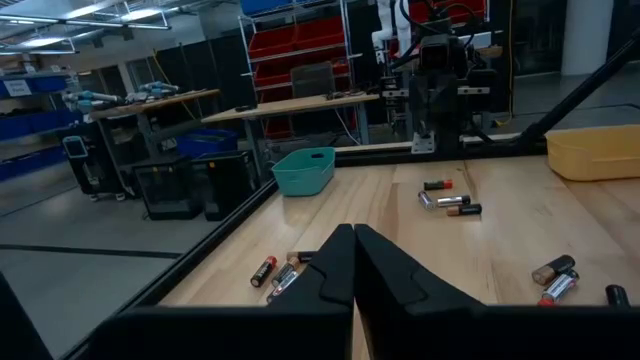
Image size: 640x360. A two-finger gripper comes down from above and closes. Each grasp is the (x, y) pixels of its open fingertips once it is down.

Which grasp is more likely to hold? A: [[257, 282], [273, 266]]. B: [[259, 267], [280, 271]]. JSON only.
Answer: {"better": "B", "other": "too_narrow"}

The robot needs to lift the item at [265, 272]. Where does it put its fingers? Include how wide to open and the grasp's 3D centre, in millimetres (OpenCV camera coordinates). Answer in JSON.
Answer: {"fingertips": [[246, 293], [280, 257]], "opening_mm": 76, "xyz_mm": [-73, 117, 413]}

